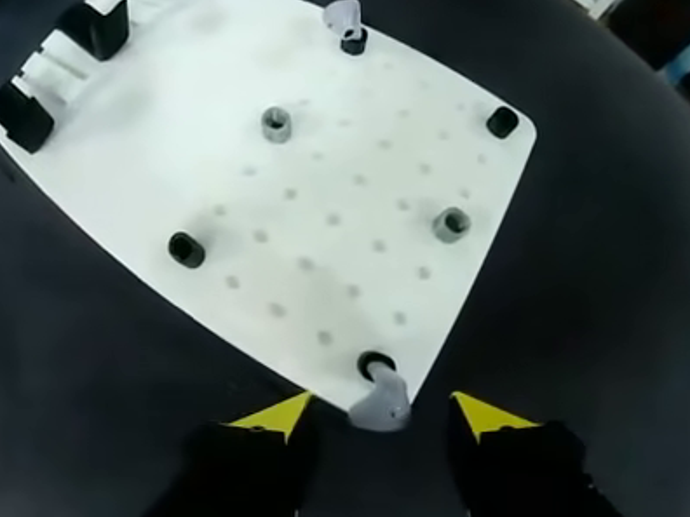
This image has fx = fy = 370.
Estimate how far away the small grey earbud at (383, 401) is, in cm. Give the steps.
Real size ≈ 1.4 cm
Edges: (368, 394), (411, 415)
Size in pixels = sqrt((411 - 368)^2 + (415 - 394)^2) = 48 px
Depth = focal length * real size / size in pixels = 370 * 1.4 / 48 = 10.8 cm
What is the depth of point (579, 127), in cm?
18.7
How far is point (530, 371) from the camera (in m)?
0.151
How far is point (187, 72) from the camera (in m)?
0.137
